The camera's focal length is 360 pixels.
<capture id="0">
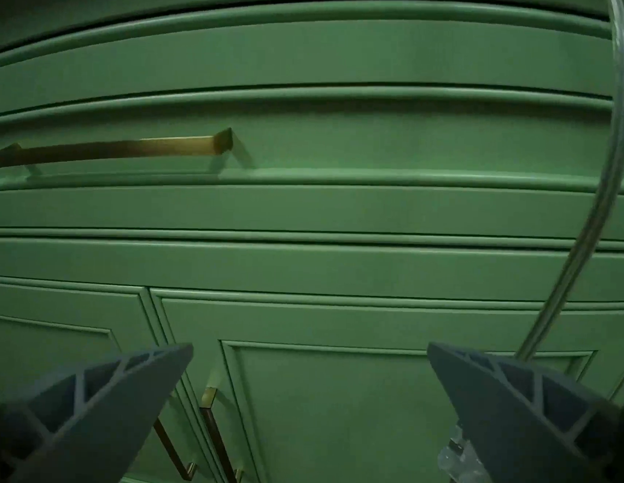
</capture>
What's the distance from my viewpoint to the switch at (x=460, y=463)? 17.8 cm
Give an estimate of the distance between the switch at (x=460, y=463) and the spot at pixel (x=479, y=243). 12.8 cm
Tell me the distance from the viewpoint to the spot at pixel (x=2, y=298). 29.2 cm
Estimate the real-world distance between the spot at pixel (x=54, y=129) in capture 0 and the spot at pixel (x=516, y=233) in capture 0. 29.8 cm
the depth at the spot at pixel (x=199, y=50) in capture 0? 17.6 cm
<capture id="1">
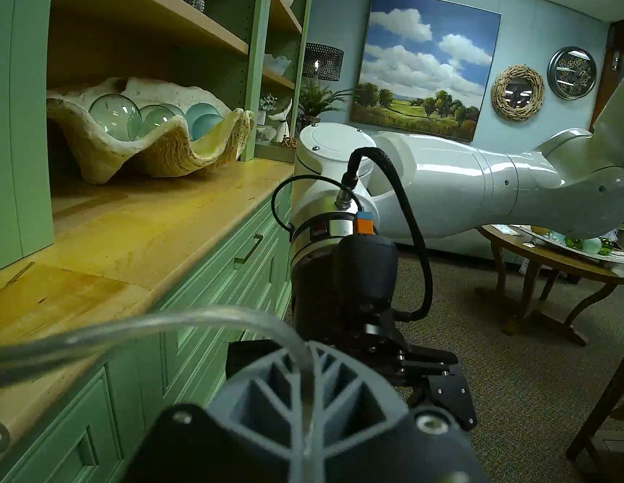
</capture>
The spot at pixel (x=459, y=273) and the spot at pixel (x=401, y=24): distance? 223.2 cm
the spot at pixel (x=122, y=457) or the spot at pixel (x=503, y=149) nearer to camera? the spot at pixel (x=122, y=457)
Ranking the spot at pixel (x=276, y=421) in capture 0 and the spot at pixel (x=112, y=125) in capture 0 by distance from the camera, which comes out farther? the spot at pixel (x=276, y=421) in capture 0
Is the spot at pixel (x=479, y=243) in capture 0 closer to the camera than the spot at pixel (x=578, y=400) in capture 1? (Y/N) Y
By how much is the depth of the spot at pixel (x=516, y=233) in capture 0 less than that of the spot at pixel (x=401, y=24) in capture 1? 279.9 cm
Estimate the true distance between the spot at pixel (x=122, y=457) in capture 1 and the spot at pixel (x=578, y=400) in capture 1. 177.5 cm
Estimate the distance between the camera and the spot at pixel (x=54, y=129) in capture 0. 20.8 cm
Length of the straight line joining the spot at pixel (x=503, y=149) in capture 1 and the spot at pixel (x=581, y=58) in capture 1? 114.3 cm
